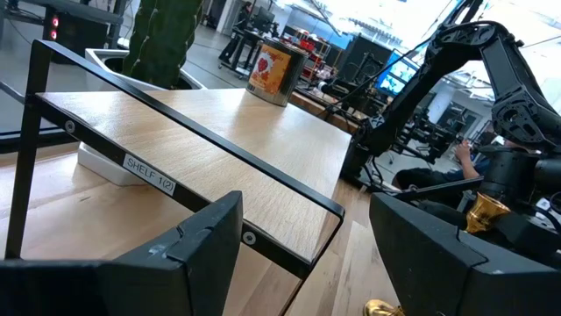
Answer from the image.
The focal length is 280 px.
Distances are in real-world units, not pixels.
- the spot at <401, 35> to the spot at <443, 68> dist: 271.5 cm
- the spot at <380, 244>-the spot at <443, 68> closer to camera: the spot at <380, 244>
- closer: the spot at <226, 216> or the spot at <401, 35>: the spot at <226, 216>
